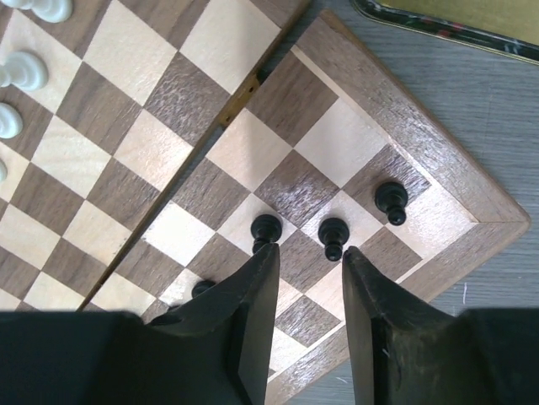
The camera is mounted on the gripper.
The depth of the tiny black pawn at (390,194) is 6.6 inches.
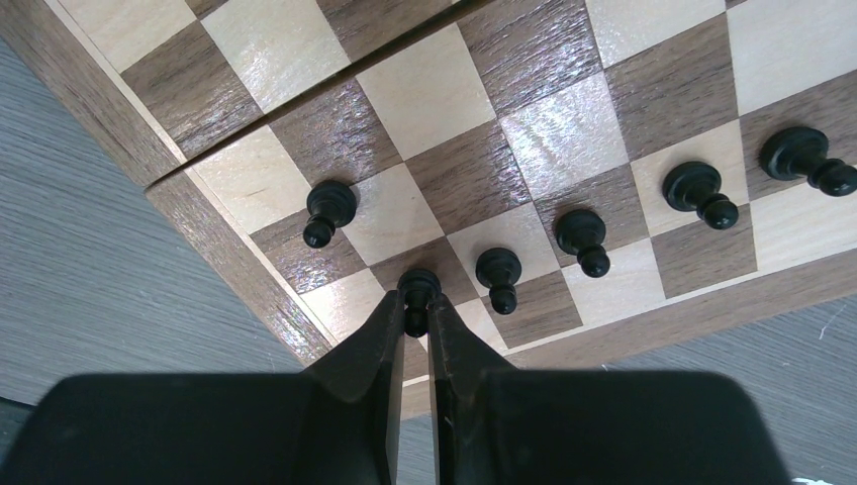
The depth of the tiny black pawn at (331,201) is 5.3 inches.
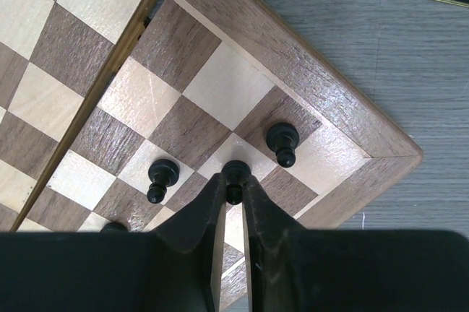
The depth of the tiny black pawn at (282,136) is 5.6 inches.
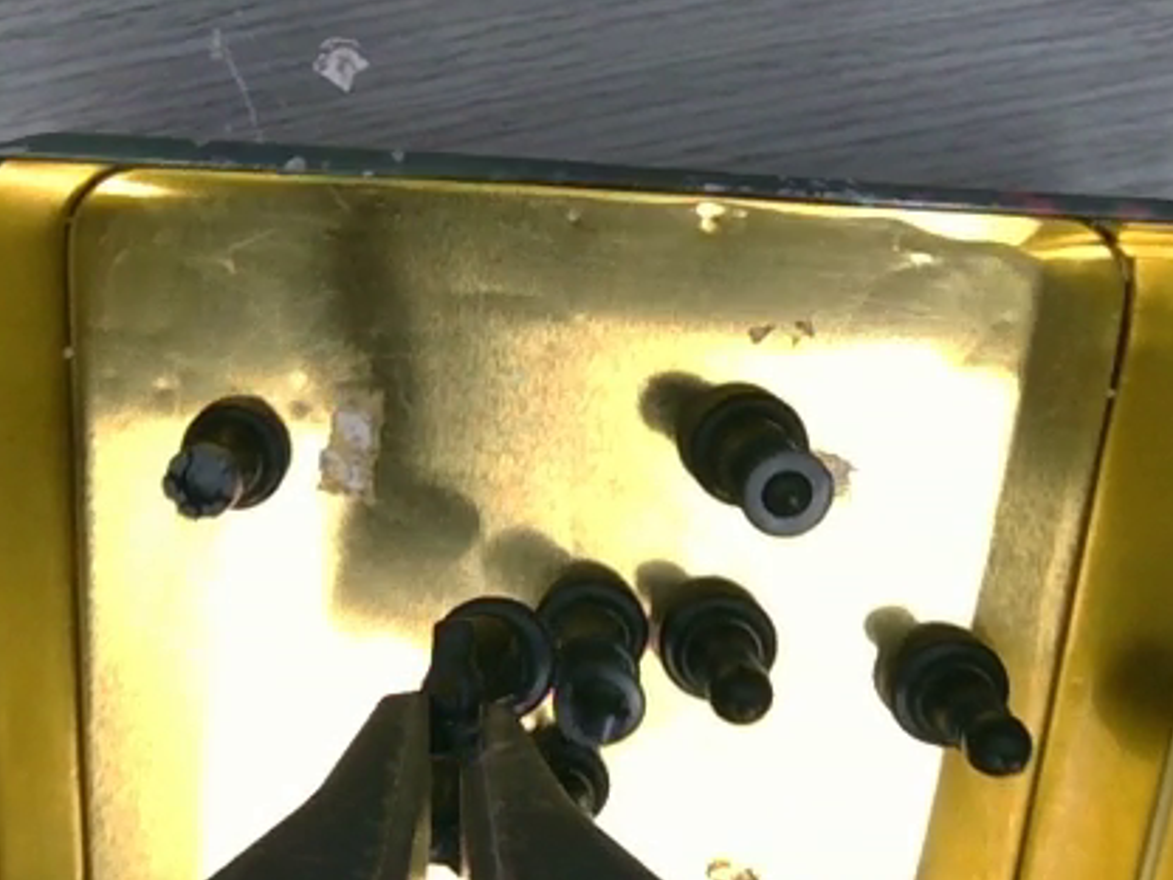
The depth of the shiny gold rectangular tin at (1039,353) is 7.6 inches.
